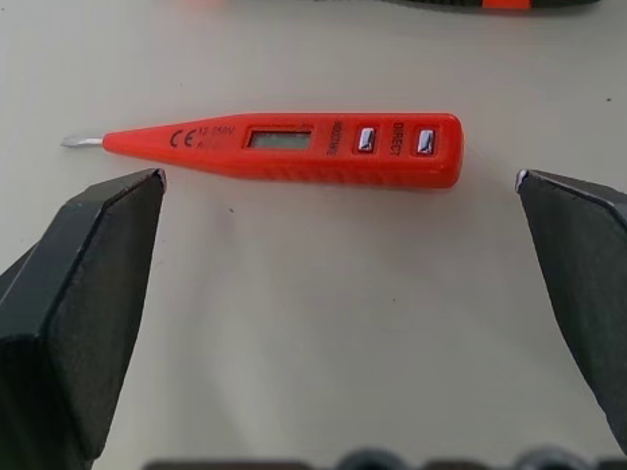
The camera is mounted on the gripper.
[request] Let's figure out how wide the tester is. Report lengths in metres. Tell me briefly.
[reply] 0.016 meters
